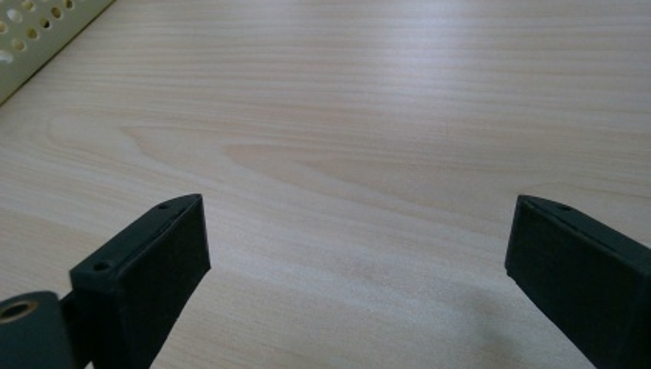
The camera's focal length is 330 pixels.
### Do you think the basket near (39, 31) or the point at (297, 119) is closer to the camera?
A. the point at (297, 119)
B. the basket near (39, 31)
A

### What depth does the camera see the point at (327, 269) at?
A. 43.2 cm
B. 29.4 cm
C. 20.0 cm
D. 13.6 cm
D

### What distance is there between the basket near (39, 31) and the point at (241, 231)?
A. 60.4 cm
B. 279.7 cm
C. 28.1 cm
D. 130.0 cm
C

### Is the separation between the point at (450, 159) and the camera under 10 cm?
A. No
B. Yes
A

